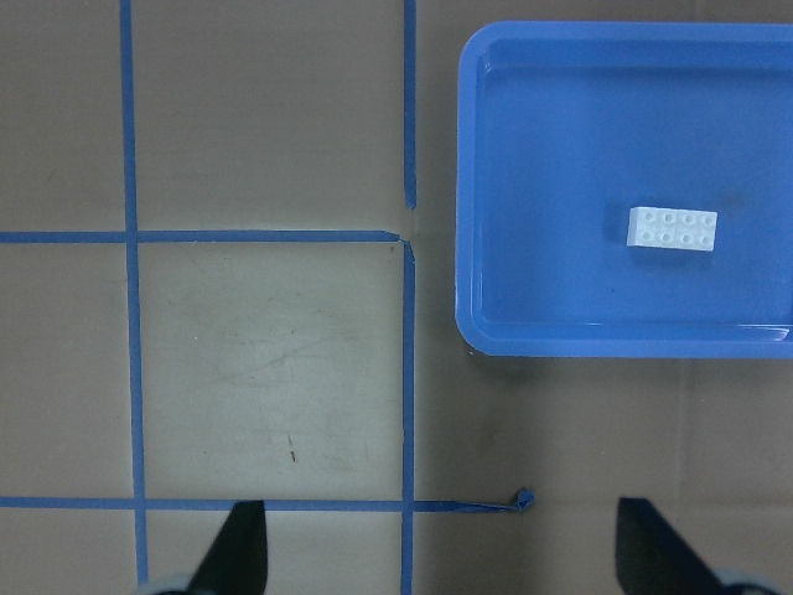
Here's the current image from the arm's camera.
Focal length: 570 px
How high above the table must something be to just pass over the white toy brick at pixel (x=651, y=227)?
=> It reaches 2.2 cm.
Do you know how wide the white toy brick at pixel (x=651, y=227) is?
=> Close to 3.1 cm.
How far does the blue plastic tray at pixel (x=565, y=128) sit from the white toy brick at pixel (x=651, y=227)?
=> About 10.9 cm.
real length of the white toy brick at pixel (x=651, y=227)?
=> It's about 6.9 cm long.
